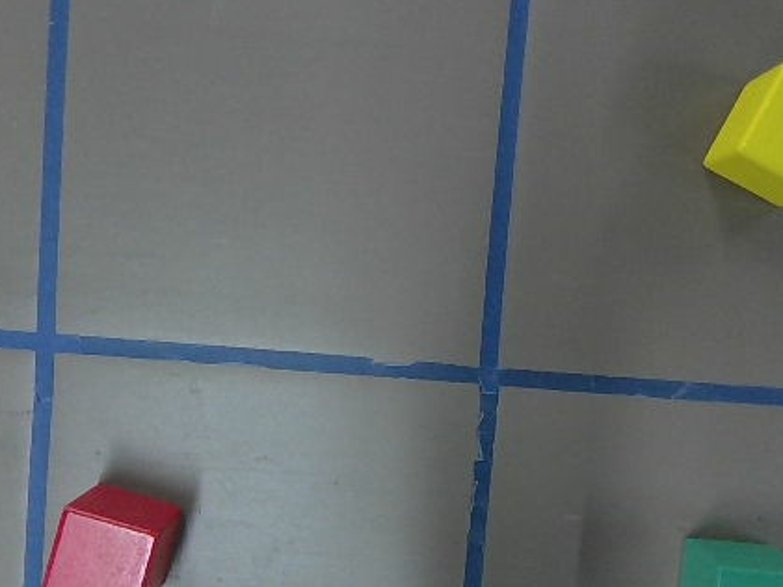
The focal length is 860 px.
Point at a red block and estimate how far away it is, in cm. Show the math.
Location: (116, 545)
Opposite edges: (55, 535), (168, 568)
Size in the image = √((168 - 55)² + (568 - 535)²) = 118 px
Actual size ≈ 6.0 cm
Distance from the camera = focal length × actual size / size in the image = 860 × 6.0 / 118 = 43.7 cm
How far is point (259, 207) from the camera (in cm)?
45.7
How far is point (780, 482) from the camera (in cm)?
46.4
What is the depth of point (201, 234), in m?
0.46
